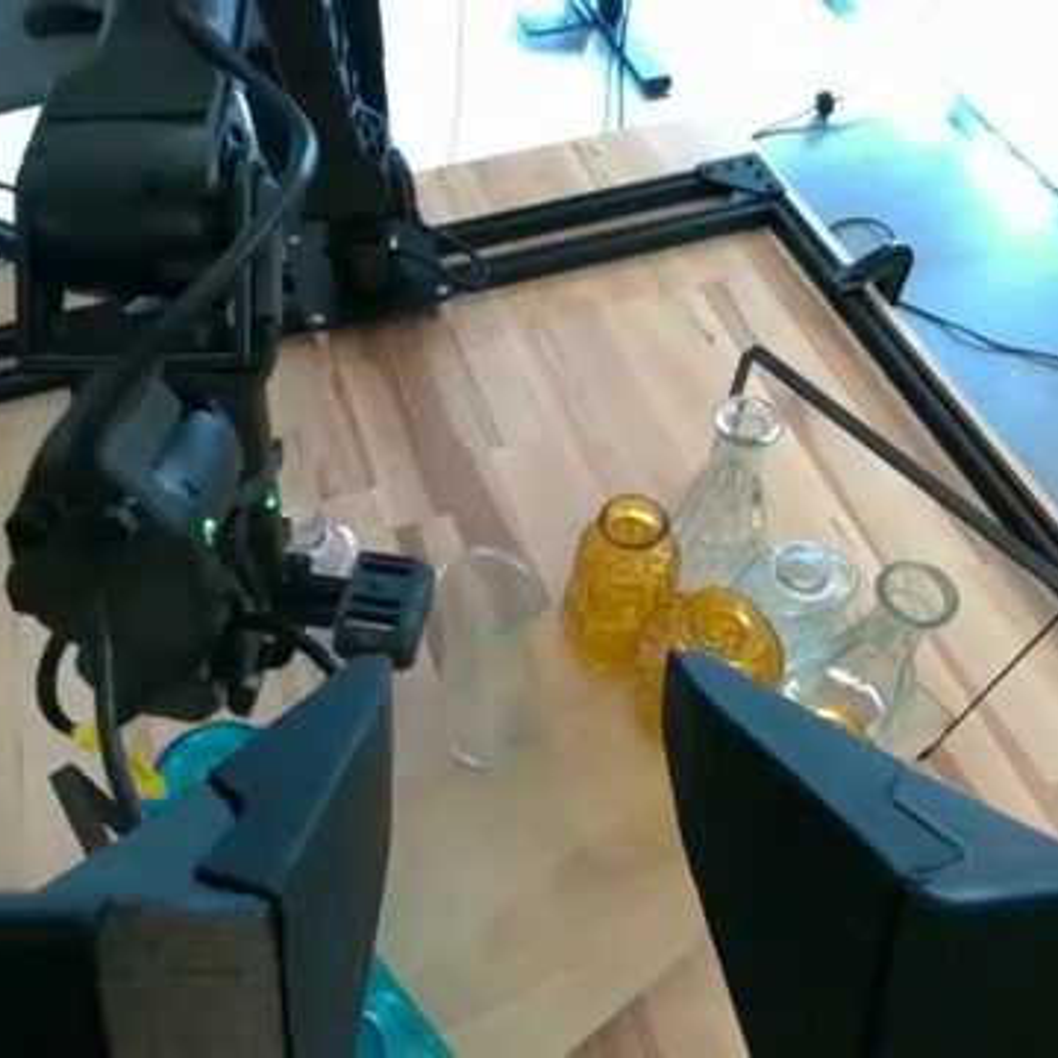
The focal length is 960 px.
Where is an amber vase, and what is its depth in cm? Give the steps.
Pixel: (621, 574)
Edges: (574, 567), (666, 598)
Size in pixels = sqrt((666 - 574)^2 + (598 - 567)^2) = 97 px
True size: about 5.1 cm
Distance from the camera = focal length * true size / size in pixels = 960 * 5.1 / 97 = 50.5 cm
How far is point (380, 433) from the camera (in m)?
0.740
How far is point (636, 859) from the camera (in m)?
0.501
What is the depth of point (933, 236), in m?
2.162
